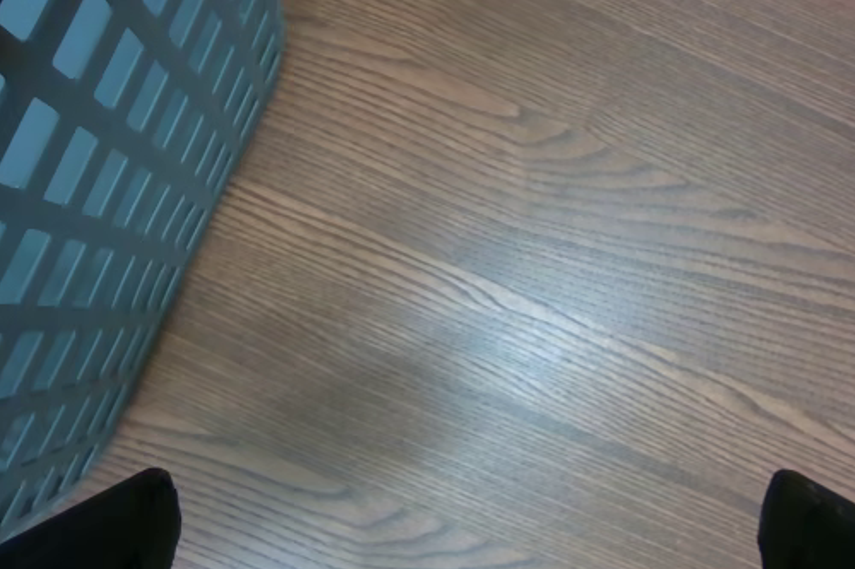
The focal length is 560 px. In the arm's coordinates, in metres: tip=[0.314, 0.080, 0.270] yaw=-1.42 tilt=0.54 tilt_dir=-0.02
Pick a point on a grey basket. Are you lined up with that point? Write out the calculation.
Grey basket: at (88, 98)
Spot straight below the gripper: (416, 387)
Gap right in the image ~ -0.112 m
Gap up in the image ~ 0.105 m
Image right, in the arm's axes = (cos(yaw), sin(yaw)) = (cos(-1.42), sin(-1.42)) = (0.150, -0.989)
Image up, in the arm's axes = (-sin(yaw), cos(yaw)) = (0.989, 0.150)
Move = gap right * image right + gap up * image up = -0.112 * (0.150, -0.989) + 0.105 * (0.989, 0.150) = (0.087, 0.127) m
New position = tip + move = (0.314, 0.080) + (0.087, 0.127) = (0.401, 0.207) m
Distance to move = sqrt(0.087**2 + 0.127**2) = 0.154 m
Lined up (within 0.02 m)? 0.154 >= 0.02, so no
